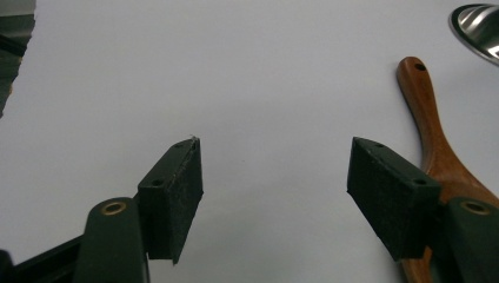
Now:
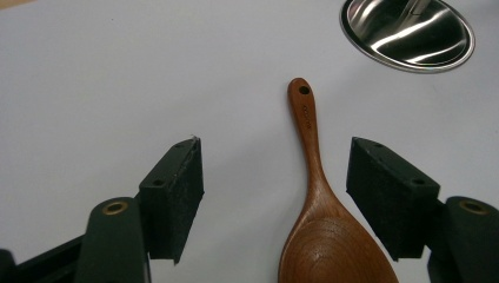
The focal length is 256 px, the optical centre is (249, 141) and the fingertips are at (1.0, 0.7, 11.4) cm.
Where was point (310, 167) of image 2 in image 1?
[431, 133]
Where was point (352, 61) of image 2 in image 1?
[464, 59]
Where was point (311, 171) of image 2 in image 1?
[433, 137]
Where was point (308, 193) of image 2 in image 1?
[431, 156]
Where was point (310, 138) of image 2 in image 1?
[430, 107]
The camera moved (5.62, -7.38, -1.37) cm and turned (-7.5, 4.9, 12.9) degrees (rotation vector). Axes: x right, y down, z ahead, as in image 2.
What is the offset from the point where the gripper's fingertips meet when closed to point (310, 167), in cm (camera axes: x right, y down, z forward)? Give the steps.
In image 1: (431, 133)
Lens distortion: small
With the camera's turn undone = (431, 133) rotated by (7.5, -4.9, -12.9) degrees = (394, 64)
Disparity in y = 64 − 167 = -103 px
Pixels from centre = 64 − 141 = -77 px
Depth = (focal length × move down − pixels from centre × move ahead) / disparity = (256 × (-7.38) − (-77) × (-1.37)) / (-103) = (-1889.28 − 105.49) / (-103) = -1994.77 / (-103) = 19.4 cm
Right of the camera = (x − centre x) × depth / focal length = (310 − 249) × 19.4 / 256 = 4.6 cm
Down from the camera = (y − centre y) × depth / focal length = (167 − 141) × 19.4 / 256 = 2.0 cm
Offset = (right, down, depth) − fingertips = (4.6, 2.0, 19.4) − (1.0, 0.7, 11.4) = (3.6, 1.3, 8.0) cm
Between the fingers? no
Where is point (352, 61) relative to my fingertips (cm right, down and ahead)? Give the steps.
In image 1: (464, 59)
Lens distortion: small
With the camera's turn undone = (464, 59) rotated by (7.5, -4.9, -12.9) degrees = (414, -18)
Disparity in y = -18 − 61 = -79 px
Pixels from centre = -18 − 141 = -159 px
Depth = (focal length × move down − pixels from centre × move ahead) / disparity = (256 × (-7.38) − (-159) × (-1.37)) / (-79) = (-1889.28 − 217.83) / (-79) = -2107.11 / (-79) = 26.7 cm
Right of the camera = (x − centre x) × depth / focal length = (352 − 249) × 26.7 / 256 = 10.7 cm
Down from the camera = (y − centre y) × depth / focal length = (61 − 141) × 26.7 / 256 = -8.3 cm
Offset = (right, down, depth) − fingertips = (10.7, -8.3, 26.7) − (1.0, 0.7, 11.4) = (9.7, -9.0, 15.3) cm
Between the fingers? no
